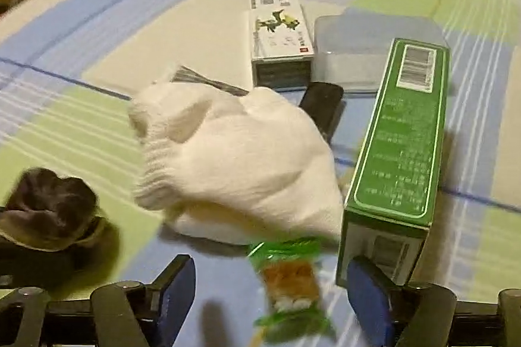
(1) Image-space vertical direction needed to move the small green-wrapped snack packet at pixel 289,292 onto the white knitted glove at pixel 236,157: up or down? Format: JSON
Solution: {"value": "up"}
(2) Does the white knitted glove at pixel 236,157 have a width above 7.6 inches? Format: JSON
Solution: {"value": false}
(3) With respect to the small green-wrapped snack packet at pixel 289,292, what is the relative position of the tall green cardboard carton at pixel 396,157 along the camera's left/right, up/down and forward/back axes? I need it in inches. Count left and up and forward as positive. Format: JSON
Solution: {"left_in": -1.5, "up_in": 2.1, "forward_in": -0.4}
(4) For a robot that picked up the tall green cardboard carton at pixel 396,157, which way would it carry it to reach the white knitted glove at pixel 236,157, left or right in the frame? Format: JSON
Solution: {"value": "left"}
